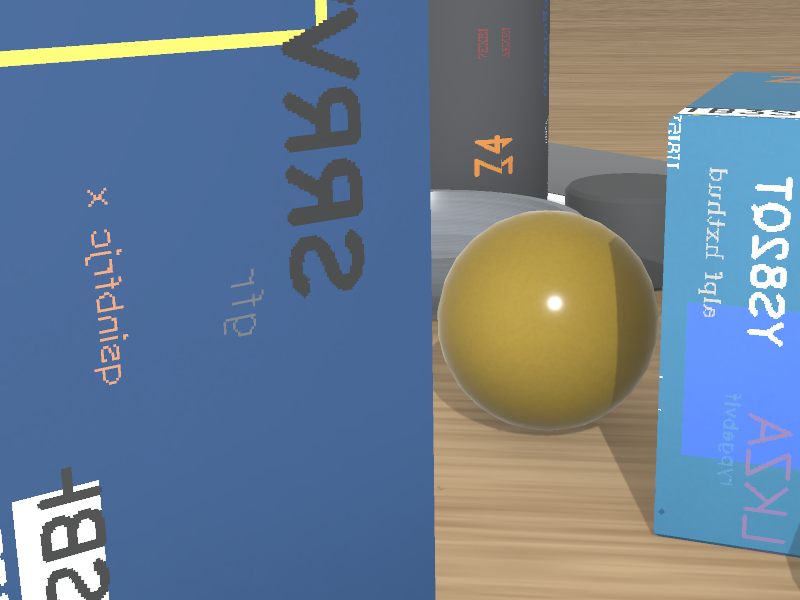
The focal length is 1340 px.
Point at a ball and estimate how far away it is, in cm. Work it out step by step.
Location: (548, 320)
Edges: (548, 210), (548, 430)
Apparent span = 430 - 210 = 220 px
True span ≈ 4.2 cm
Distance = focal length · true span / apparent span = 1340 · 4.2 / 220 = 25.6 cm
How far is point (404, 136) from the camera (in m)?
0.17
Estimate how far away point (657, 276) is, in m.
0.36
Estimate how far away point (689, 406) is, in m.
0.21
